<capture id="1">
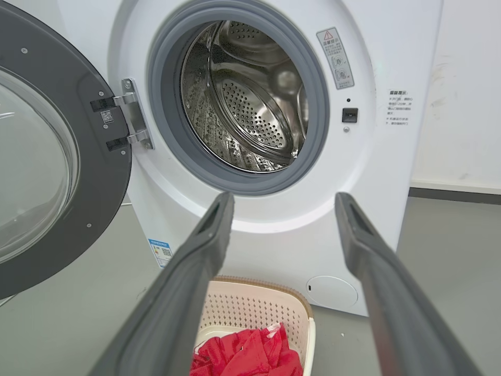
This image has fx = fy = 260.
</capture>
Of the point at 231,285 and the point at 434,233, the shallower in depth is the point at 231,285.
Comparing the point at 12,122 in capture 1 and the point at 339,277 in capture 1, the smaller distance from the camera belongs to the point at 12,122 in capture 1.
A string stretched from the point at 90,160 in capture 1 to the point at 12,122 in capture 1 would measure 117mm.
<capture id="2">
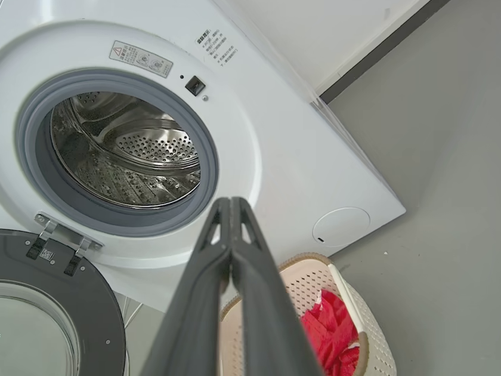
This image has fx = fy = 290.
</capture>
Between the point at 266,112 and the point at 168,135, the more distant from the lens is the point at 168,135.
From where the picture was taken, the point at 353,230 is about 619mm away.
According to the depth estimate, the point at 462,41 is 785mm from the camera.
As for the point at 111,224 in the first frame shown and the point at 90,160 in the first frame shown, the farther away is the point at 111,224 in the first frame shown.
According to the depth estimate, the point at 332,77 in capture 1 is 362mm from the camera.
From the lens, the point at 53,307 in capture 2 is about 506mm away.
